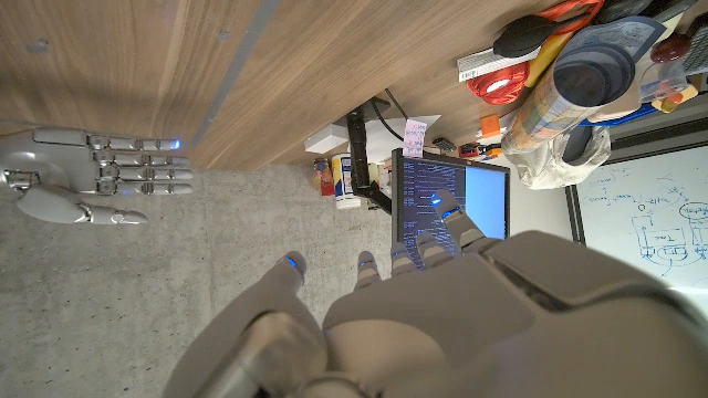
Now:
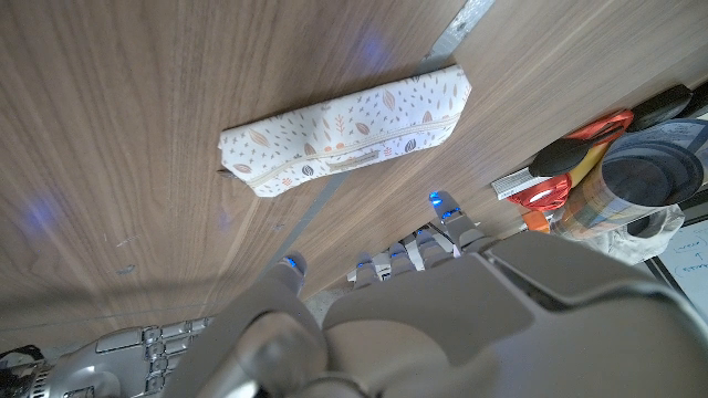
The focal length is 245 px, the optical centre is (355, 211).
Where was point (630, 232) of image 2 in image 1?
[564, 159]
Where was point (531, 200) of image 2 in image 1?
[488, 90]
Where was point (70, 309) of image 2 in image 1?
out of view
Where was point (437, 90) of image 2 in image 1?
out of view
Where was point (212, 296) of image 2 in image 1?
[157, 129]
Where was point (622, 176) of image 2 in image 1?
[568, 85]
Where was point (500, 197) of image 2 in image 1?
[461, 77]
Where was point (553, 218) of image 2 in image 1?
[506, 127]
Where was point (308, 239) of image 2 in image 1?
[258, 69]
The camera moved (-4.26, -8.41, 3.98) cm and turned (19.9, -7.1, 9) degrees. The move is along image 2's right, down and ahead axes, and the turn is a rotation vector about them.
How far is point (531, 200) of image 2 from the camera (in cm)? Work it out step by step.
Same point in image 1: (488, 90)
Lens distortion: small, but non-square pixels can throw off triangulation
Depth ≈ 53.9 cm
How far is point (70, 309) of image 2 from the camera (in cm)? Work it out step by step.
Same point in image 1: out of view, so can't triangulate
Depth ≈ 42.9 cm
